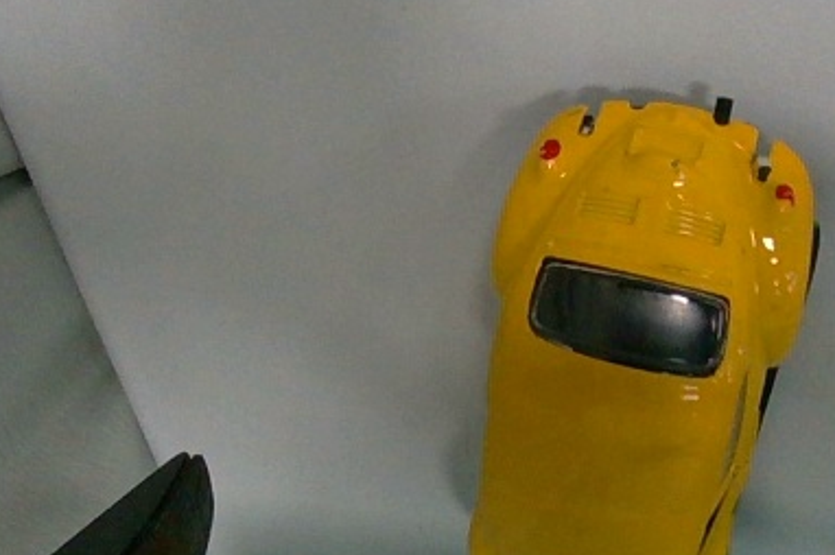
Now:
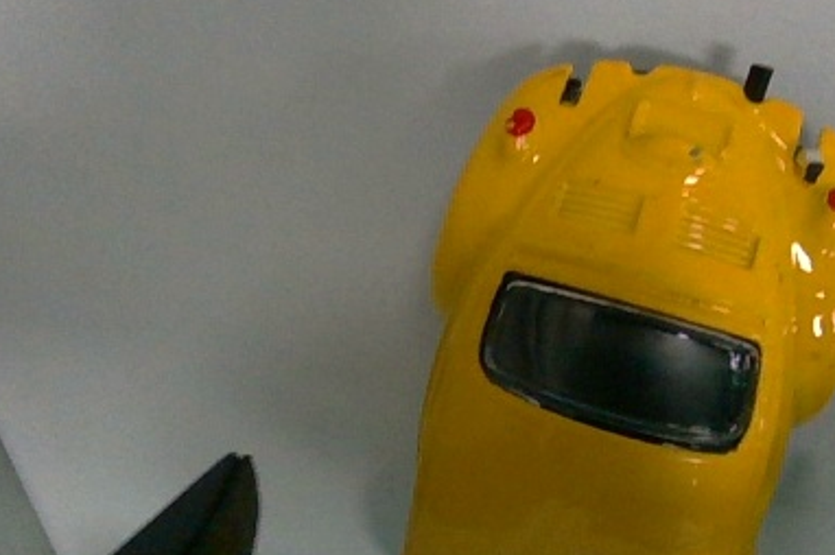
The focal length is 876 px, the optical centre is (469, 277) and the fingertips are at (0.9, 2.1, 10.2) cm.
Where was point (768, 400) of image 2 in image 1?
[738, 339]
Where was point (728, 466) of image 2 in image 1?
[711, 386]
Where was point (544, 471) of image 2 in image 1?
[580, 401]
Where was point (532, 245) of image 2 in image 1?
[562, 237]
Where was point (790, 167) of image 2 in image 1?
[747, 170]
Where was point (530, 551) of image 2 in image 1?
[573, 464]
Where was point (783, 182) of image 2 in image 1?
[742, 182]
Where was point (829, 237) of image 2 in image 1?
[778, 219]
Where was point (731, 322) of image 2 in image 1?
[707, 283]
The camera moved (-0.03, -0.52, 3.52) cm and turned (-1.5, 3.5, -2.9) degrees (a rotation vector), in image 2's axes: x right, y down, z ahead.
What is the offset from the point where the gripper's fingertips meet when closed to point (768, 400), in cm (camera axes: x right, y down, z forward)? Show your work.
Match in image 1: (738, 339)
Lens distortion: small
With the camera's turn undone = (738, 339) rotated by (1.5, -3.5, 2.9) degrees = (677, 327)
Parallax in x = 677 - 768 = -91 px
Pixels from centre = 677 - 469 = 208 px
Depth = (focal length * move right - pixels from centre * move ahead) / parallax = (876 * (-0.03) - 208 * 3.52) / (-91) = (-26.28 - 732.16) / (-91) = -758.44 / (-91) = 8.3 cm
Right of the camera = (x - centre x) * depth / focal length = (768 - 469) * 8.3 / 876 = 2.8 cm
Down from the camera = (y - centre y) * depth / focal length = (400 - 277) * 8.3 / 876 = 1.2 cm
From the fingertips = (right, down, depth) - fingertips = (2.8, 1.2, 8.3) - (0.9, 2.1, 10.2) = (1.9, -0.9, -1.9) cm
Between the fingers? maybe
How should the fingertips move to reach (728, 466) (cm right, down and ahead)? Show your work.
Match in image 1: (711, 386)
Lens distortion: small
With the camera's turn undone = (711, 386) rotated by (1.5, -3.5, 2.9) degrees = (649, 372)
Parallax in y = 372 - 466 = -94 px
Pixels from centre = 372 - 277 = 95 px
Depth = (focal length * move down - pixels from centre * move ahead) / parallax = (876 * (-0.52) - 95 * 3.52) / (-94) = (-455.52 - 334.4) / (-94) = -789.92 / (-94) = 8.4 cm
Right of the camera = (x - centre x) * depth / focal length = (728 - 469) * 8.4 / 876 = 2.5 cm
Down from the camera = (y - centre y) * depth / focal length = (466 - 277) * 8.4 / 876 = 1.8 cm
From the fingertips = (right, down, depth) - fingertips = (2.5, 1.8, 8.4) - (0.9, 2.1, 10.2) = (1.6, -0.3, -1.8) cm
Between the fingers? maybe
